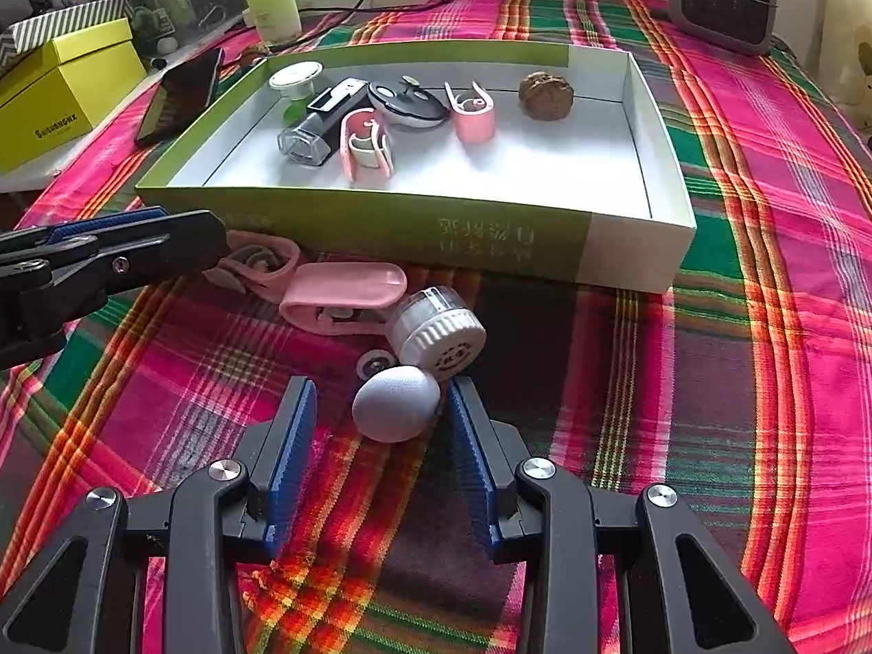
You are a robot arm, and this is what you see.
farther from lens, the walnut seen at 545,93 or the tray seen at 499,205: walnut
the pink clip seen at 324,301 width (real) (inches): 1
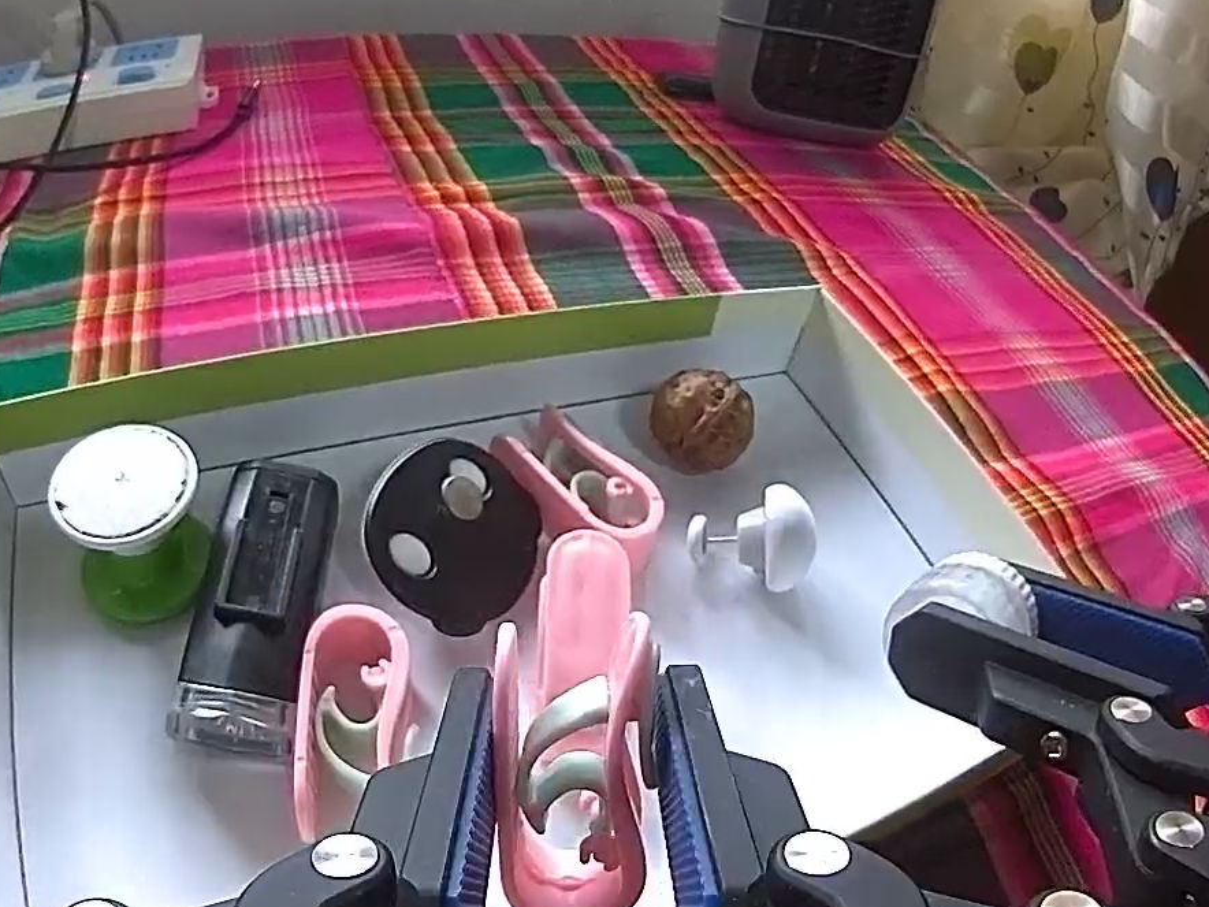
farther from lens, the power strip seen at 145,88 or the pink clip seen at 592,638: power strip
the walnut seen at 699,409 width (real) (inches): 1
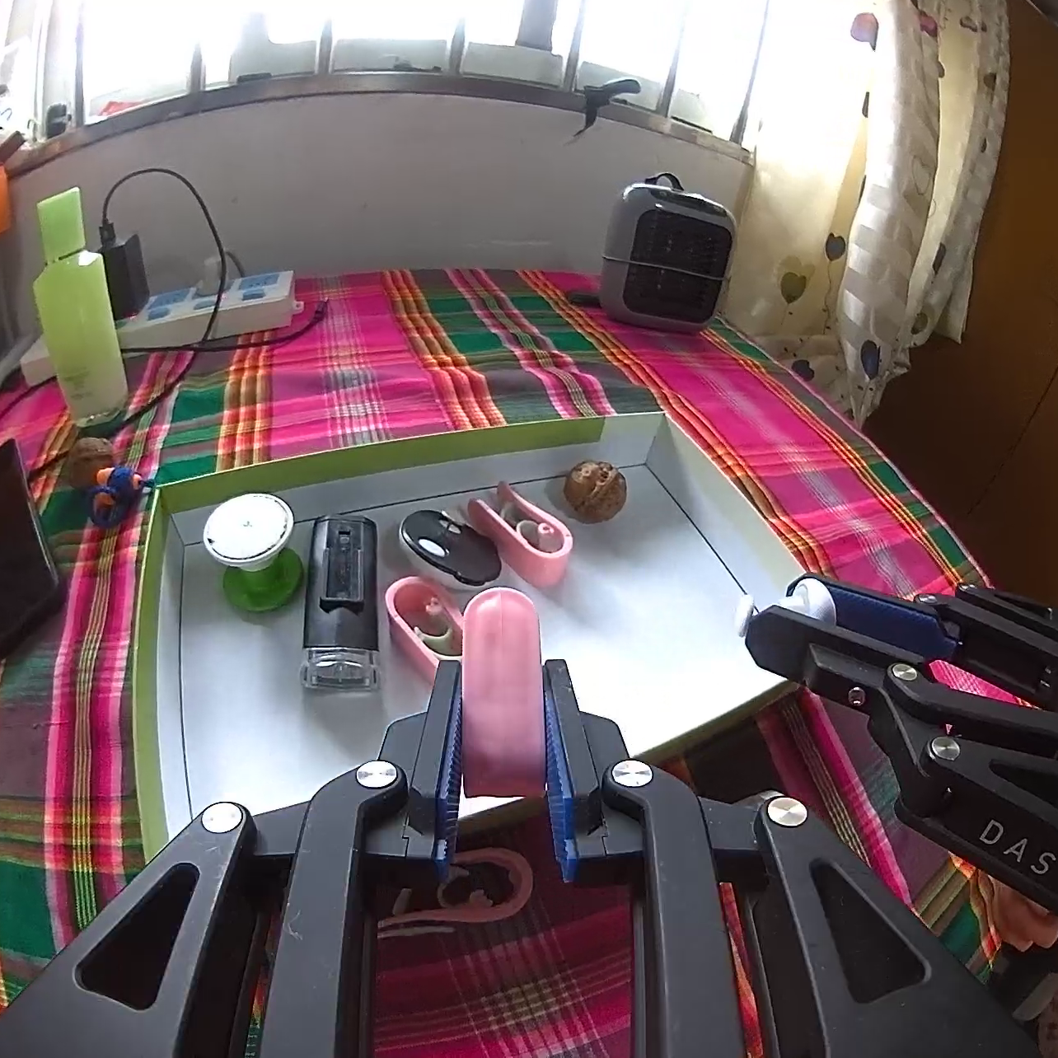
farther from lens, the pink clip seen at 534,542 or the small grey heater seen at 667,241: small grey heater
